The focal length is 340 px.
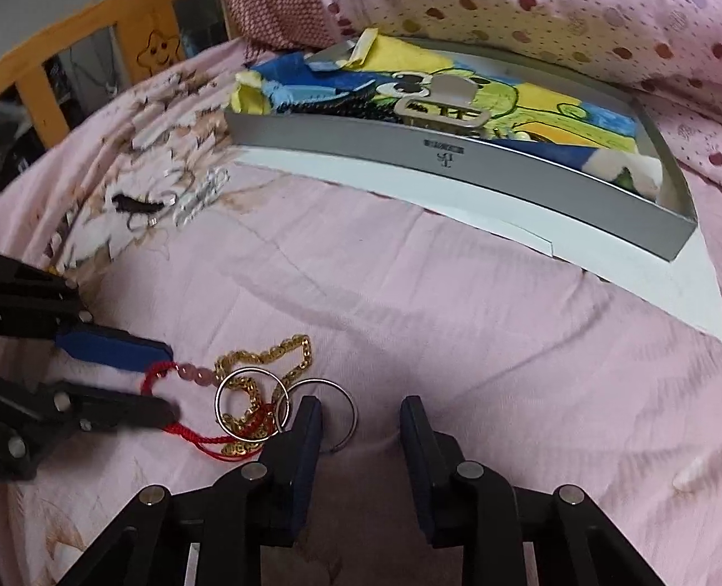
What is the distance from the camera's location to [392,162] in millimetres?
208

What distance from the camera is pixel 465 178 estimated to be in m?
0.192

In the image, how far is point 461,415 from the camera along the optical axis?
4.39 inches

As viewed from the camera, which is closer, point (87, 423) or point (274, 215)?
point (87, 423)

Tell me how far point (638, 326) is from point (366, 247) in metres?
0.142

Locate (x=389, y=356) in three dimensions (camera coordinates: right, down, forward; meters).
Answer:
(0.011, 0.024, 0.129)

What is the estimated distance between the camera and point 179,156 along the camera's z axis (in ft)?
0.816

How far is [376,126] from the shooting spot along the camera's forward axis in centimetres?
18.8

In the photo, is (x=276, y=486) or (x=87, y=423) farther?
(x=87, y=423)

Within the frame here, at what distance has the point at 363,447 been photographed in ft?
0.355

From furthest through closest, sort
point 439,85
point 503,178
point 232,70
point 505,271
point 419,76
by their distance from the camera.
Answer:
point 232,70 → point 419,76 → point 439,85 → point 503,178 → point 505,271

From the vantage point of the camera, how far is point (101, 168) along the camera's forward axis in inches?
9.69

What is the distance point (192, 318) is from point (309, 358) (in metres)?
0.062

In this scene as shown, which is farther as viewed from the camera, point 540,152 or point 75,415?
point 540,152

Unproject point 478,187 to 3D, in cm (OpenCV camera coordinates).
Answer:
(7.1, -6.5, 19.2)

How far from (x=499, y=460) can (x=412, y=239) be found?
10.9cm

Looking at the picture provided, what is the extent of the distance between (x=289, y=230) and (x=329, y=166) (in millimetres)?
67

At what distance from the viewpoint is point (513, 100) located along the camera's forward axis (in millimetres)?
271

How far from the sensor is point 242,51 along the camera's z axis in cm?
45.4

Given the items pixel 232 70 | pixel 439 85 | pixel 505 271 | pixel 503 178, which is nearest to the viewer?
pixel 505 271

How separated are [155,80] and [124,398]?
1.651 feet

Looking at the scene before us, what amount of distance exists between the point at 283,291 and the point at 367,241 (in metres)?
0.048

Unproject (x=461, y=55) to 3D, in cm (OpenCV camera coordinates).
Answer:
(11.6, -28.2, 31.8)
